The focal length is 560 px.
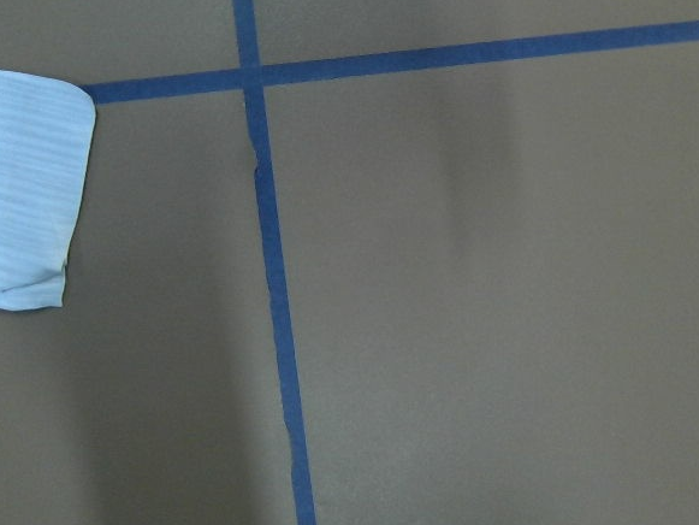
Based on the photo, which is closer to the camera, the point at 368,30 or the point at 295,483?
the point at 368,30

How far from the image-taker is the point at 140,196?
28.3cm

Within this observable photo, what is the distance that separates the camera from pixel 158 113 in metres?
0.28

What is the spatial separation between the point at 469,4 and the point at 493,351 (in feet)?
0.59

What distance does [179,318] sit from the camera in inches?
11.44

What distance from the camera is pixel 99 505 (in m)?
0.30

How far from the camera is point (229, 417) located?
0.30 metres

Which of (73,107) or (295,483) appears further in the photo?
(295,483)

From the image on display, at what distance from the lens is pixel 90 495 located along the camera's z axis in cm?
30.1

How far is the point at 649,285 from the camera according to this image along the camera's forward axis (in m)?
0.30

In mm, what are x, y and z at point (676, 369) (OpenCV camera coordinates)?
(179, 58, 301)

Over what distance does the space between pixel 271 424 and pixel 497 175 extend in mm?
177

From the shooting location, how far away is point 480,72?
0.28 meters

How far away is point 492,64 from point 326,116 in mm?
89

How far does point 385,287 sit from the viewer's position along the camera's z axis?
292mm

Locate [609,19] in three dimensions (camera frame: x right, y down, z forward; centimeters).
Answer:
(13.3, -12.4, 27.9)

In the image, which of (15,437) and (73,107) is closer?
(73,107)

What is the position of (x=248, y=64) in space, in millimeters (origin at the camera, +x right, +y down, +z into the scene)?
(-50, -99, 277)

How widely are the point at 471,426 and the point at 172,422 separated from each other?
0.16 meters

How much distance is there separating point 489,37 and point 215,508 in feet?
0.94

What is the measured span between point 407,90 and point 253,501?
0.23 meters
